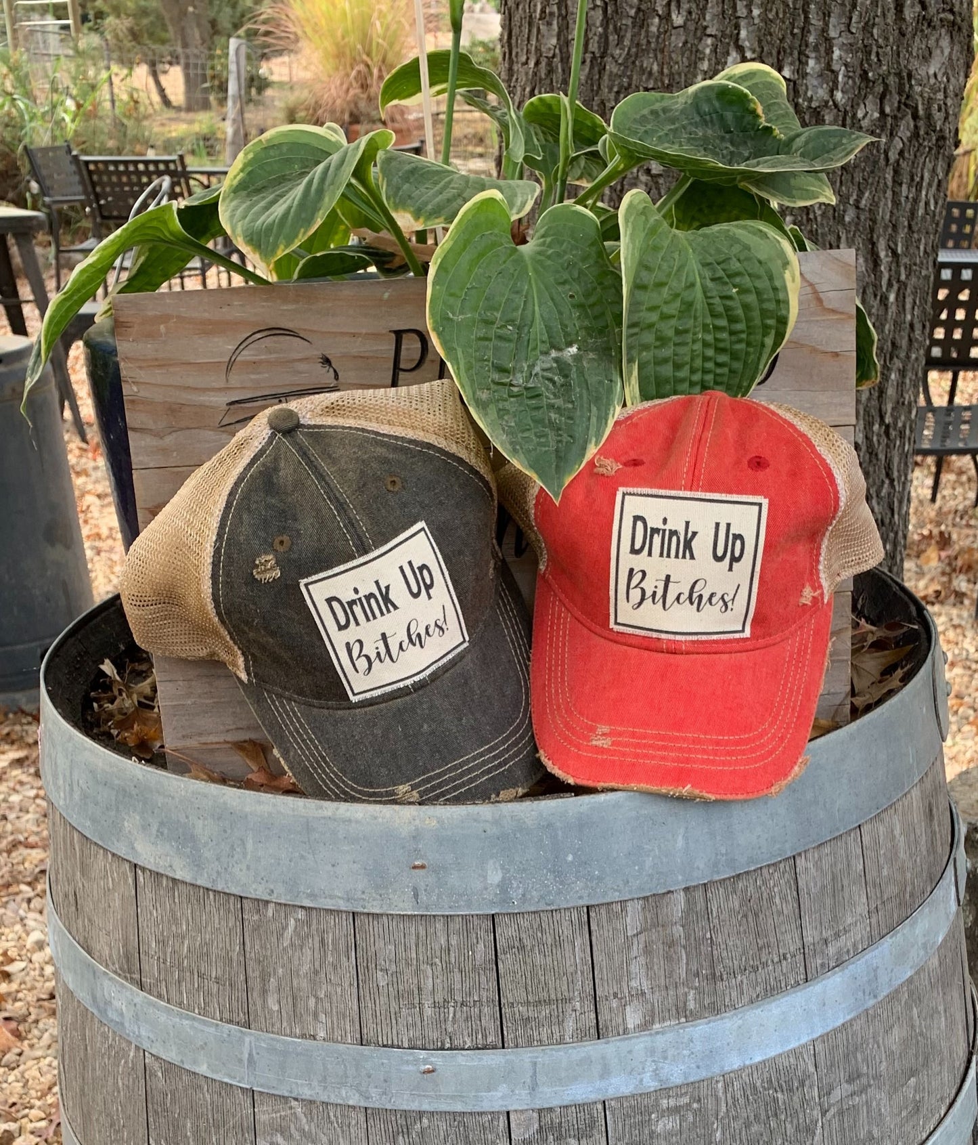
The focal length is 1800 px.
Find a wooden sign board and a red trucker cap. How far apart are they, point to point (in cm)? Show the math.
Wooden sign board: at (365, 348), depth ≈ 129.8 cm
Red trucker cap: at (692, 594), depth ≈ 119.6 cm
Gap in the image plane ≈ 28.4 cm
Depth gap = 129.8 - 119.6 = 10.2 cm
Straight-line distance = √(gap in the image plane² + depth gap²) = √(28.4² + 10.2²) = 30.2 cm
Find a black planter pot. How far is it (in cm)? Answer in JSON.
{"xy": [111, 422], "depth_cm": 149.0}
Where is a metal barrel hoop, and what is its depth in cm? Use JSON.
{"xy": [515, 1065], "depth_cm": 113.1}
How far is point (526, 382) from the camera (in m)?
1.157
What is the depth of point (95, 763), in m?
1.199
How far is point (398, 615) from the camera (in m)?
1.186
